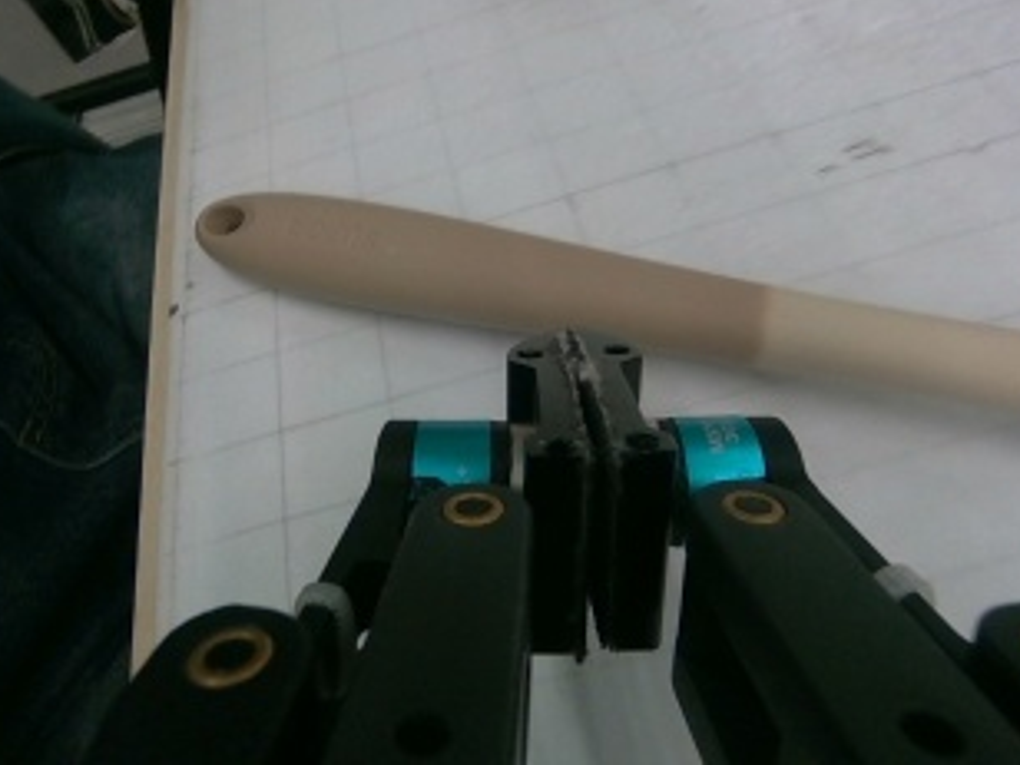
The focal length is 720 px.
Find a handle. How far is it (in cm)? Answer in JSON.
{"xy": [349, 253], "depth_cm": 15.3}
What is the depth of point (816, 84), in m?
0.167
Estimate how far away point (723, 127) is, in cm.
16.6
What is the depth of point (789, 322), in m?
0.120
